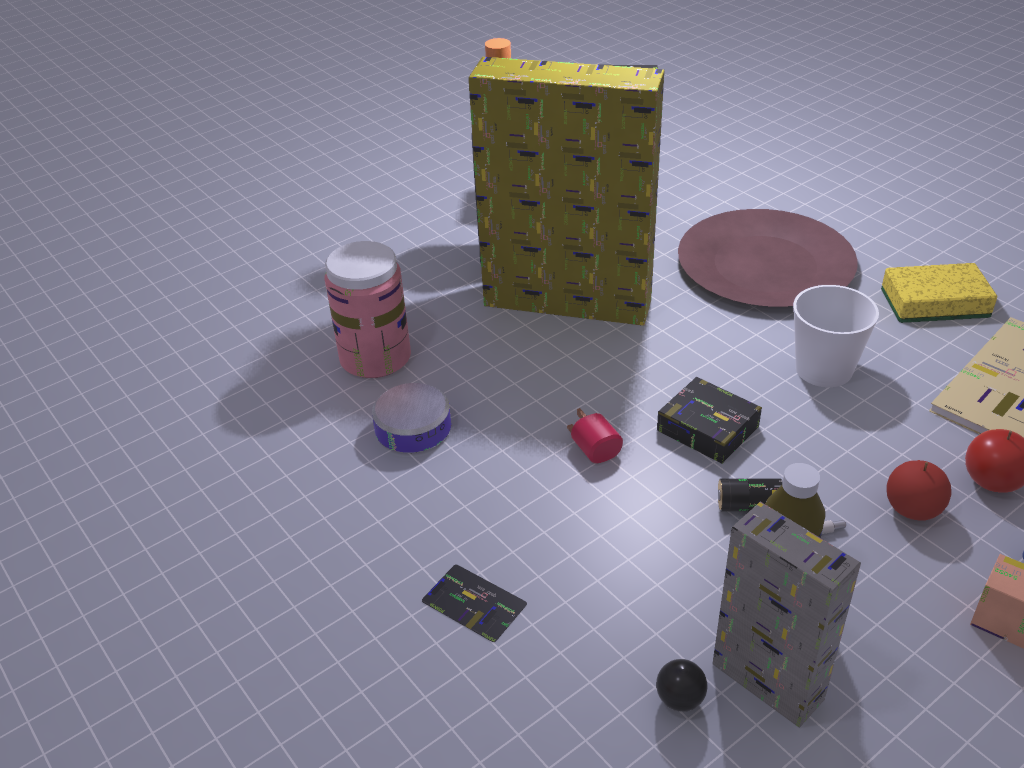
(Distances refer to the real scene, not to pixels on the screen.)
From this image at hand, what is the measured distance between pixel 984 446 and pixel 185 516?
0.81 meters

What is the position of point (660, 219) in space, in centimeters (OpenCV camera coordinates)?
(20.9, -23.2, 149.8)

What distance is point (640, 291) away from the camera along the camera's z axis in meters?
1.28

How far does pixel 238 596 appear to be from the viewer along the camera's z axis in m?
1.01

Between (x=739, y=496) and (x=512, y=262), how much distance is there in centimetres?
42.4

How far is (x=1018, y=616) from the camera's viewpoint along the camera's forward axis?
919 mm

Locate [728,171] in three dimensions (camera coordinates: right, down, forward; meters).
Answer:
(0.324, -0.318, 1.594)

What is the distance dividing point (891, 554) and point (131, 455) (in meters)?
0.80

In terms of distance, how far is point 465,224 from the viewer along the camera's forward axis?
1508mm

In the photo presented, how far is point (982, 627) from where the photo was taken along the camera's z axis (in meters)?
0.95

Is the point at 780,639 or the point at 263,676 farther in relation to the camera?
the point at 263,676

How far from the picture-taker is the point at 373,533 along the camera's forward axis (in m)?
1.07

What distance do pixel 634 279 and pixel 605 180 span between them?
13.5 cm

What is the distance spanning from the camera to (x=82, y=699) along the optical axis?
3.062ft

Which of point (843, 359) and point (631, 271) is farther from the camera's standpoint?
point (631, 271)

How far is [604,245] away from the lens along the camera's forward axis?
49.26 inches

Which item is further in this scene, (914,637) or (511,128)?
(511,128)

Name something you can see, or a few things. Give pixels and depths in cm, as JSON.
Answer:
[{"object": "can", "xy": [411, 418], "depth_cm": 114.6}]
